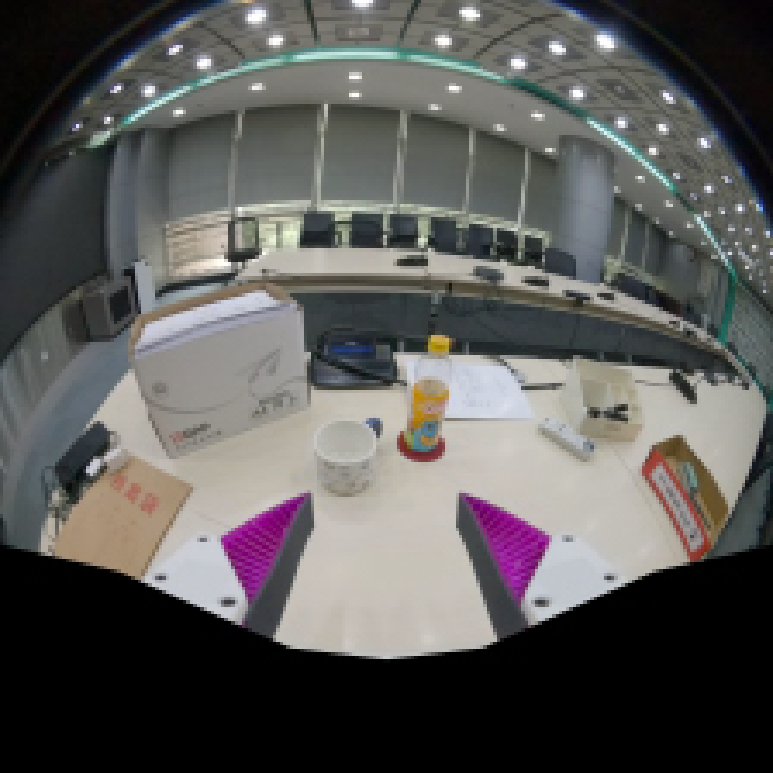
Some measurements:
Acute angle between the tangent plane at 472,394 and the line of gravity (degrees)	88
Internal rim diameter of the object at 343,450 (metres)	0.087
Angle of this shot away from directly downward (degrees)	56
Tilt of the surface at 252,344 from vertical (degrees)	1
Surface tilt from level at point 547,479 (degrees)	0
